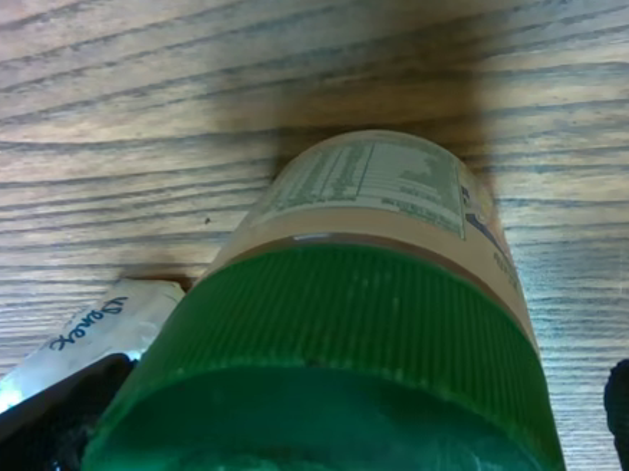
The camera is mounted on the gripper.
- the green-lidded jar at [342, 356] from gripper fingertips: 5.1 cm.
